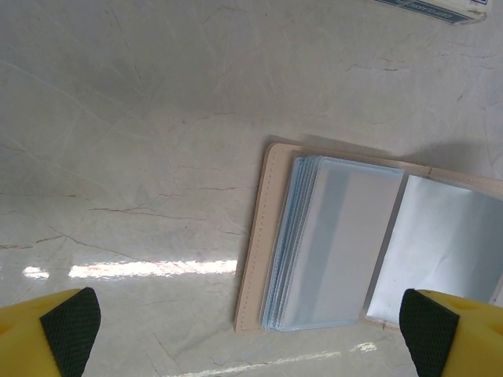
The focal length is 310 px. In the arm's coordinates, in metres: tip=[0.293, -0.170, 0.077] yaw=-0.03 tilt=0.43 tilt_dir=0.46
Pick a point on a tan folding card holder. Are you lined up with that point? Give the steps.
Tan folding card holder: at (280, 155)
Where the gripper would land: (200, 233)
Gap right in the picture ~ 0.039 m
Gap up in the picture ~ 0.036 m
Picture right, in the arm's axes = (cos(yaw), sin(yaw)) = (cos(-0.03), sin(-0.03)) = (1.000, -0.030)
Picture up, in the arm's axes = (-sin(yaw), cos(yaw)) = (0.030, 1.000)
Move = gap right * picture right + gap up * picture up = 0.039 * (1.000, -0.030) + 0.036 * (0.030, 1.000) = (0.040, 0.035) m
New position = tip + move = (0.293, -0.170) + (0.040, 0.035) = (0.333, -0.135) m
Distance to move = sqrt(0.040**2 + 0.035**2) = 0.053 m
Lined up (within 0.02 m)? 0.053 >= 0.02, so no
